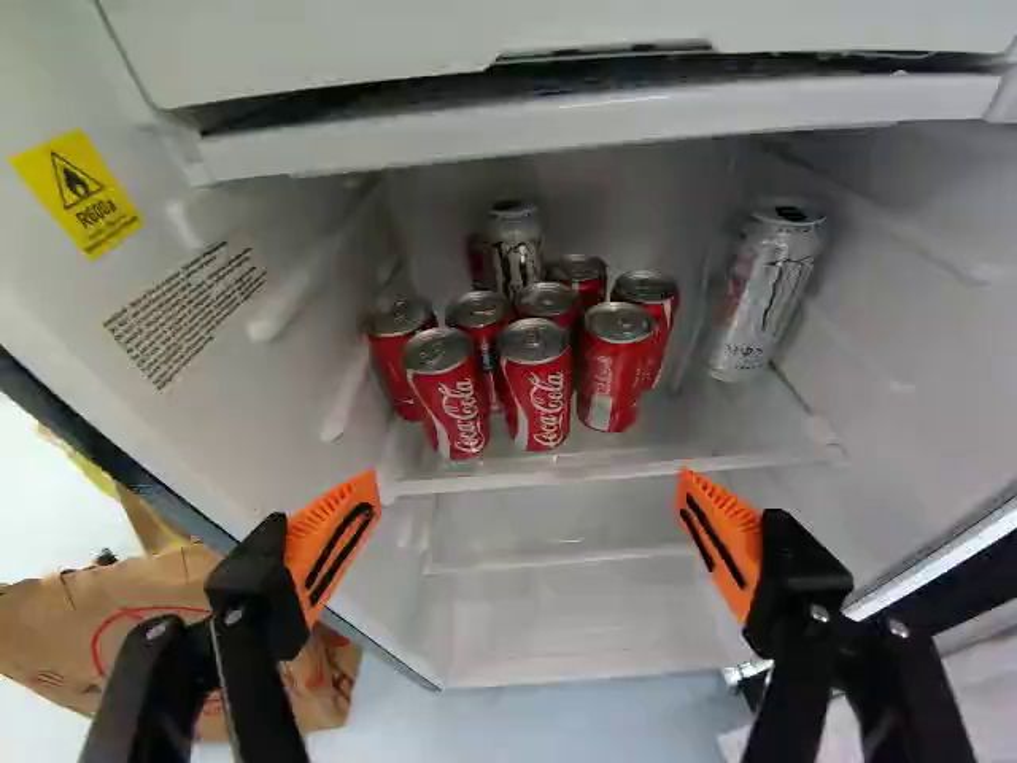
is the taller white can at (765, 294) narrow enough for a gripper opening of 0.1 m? Yes.
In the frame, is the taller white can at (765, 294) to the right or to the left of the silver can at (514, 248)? Right.
